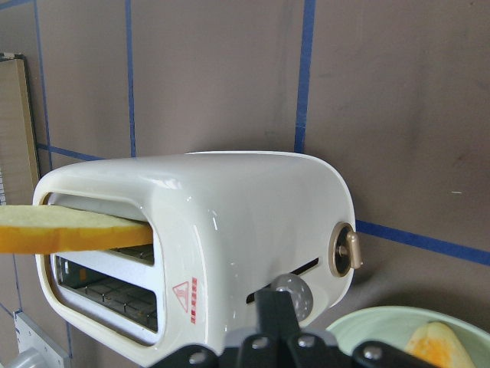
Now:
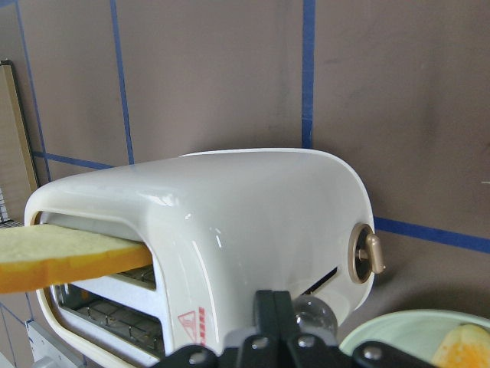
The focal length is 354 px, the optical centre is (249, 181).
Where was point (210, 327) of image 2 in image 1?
[201, 296]
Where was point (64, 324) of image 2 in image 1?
[62, 301]
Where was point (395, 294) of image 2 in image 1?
[371, 293]
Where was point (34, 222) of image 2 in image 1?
[43, 203]
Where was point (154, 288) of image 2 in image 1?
[152, 264]
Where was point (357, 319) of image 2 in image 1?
[336, 316]
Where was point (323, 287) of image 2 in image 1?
[304, 275]
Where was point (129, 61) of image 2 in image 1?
[138, 63]
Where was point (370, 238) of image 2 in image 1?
[350, 236]
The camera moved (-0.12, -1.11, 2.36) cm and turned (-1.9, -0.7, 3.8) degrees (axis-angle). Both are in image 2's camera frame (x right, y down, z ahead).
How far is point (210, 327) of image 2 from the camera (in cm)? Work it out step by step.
Match in image 1: (201, 296)
Lens distortion: small
Without the rotation = (201, 296) rotated by (1.9, 0.7, -3.8) degrees = (213, 286)
Disparity in y = 286 - 327 = -41 px
Pixels from centre = 286 - 181 = 105 px
Depth = (focal length * move down - pixels from centre * move ahead) / disparity = (354 * (-1.11) - 105 * 2.36) / (-41) = (-392.94 - 247.8) / (-41) = -640.74 / (-41) = 15.6 cm
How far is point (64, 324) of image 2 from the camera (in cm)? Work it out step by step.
Match in image 1: (62, 301)
Lens distortion: small
Without the rotation = (62, 301) rotated by (1.9, 0.7, -3.8) degrees = (77, 299)
Disparity in y = 299 - 324 = -25 px
Pixels from centre = 299 - 181 = 118 px
Depth = (focal length * move down - pixels from centre * move ahead) / disparity = (354 * (-1.11) - 118 * 2.36) / (-25) = (-392.94 - 278.48) / (-25) = -671.42 / (-25) = 26.9 cm
